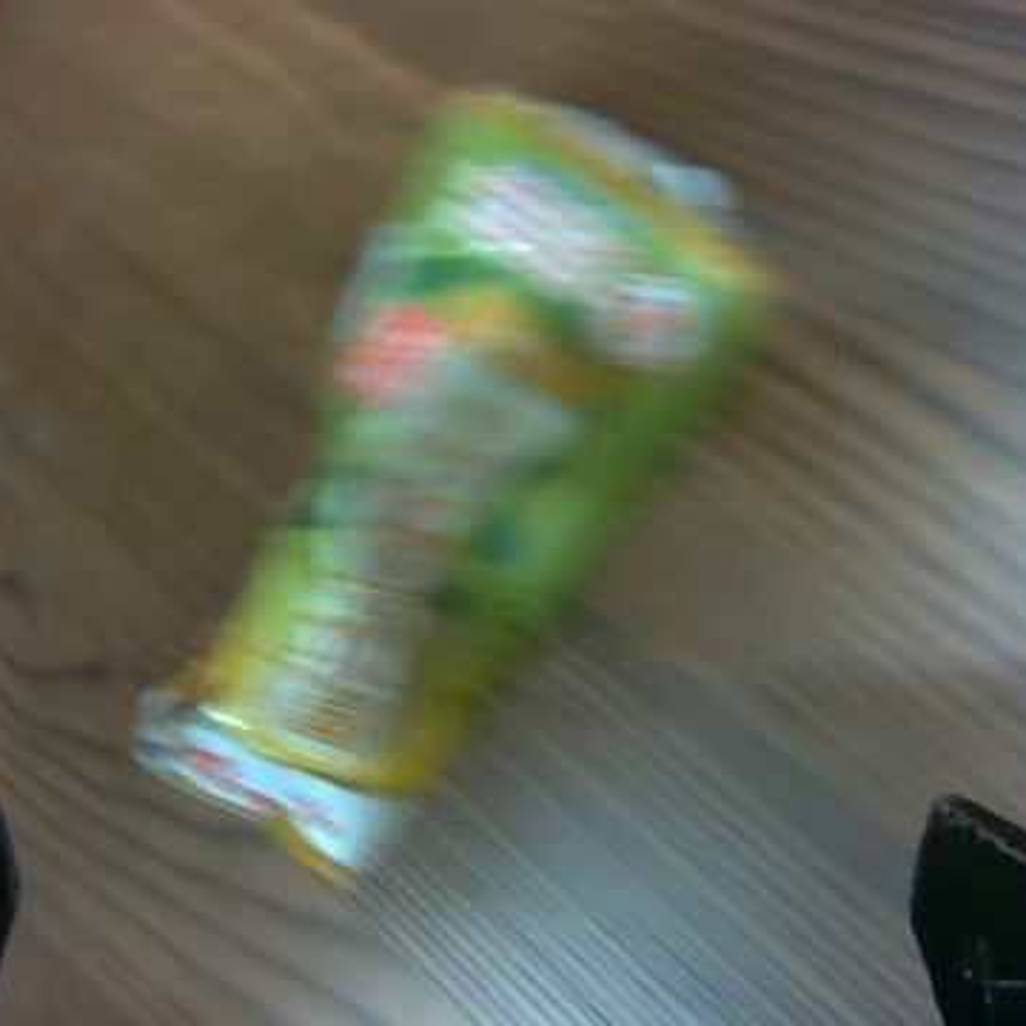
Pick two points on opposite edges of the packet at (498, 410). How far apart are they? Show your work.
Physical size ~ 12.6 cm
Opposite edges: (270, 825), (645, 144)
Size in the image = sqrt((645 - 270)**2 + (825 - 144)**2) = 777 px
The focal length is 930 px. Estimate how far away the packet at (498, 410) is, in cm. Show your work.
Depth = focal length * physical size / size in the image = 930 * 12.6 / 777 = 15.1 cm
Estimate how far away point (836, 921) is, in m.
0.166
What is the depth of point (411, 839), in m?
0.201
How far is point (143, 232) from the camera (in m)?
0.232
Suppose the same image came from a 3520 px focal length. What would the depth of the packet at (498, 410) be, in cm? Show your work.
Depth = focal length * physical size / size in the image = 3520 * 12.6 / 777 = 57.1 cm
